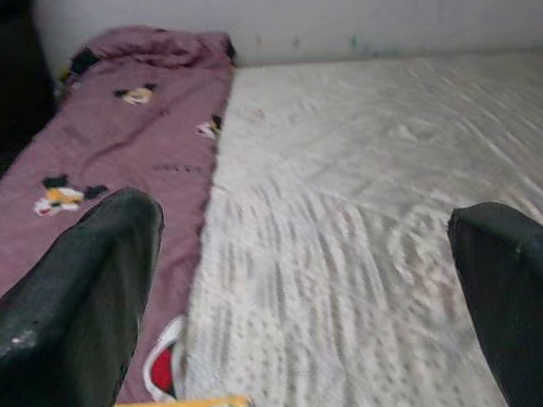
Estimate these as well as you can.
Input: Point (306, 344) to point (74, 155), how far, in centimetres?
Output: I get 64.6 centimetres.
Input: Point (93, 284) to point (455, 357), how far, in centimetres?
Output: I get 52.1 centimetres.
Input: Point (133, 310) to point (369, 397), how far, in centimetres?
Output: I get 44.5 centimetres.
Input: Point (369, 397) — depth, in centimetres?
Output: Point (369, 397) sits about 46.8 centimetres away.
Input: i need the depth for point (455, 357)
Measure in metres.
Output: 0.501 metres, roughly.
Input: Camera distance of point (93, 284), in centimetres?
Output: Depth: 6.5 centimetres.
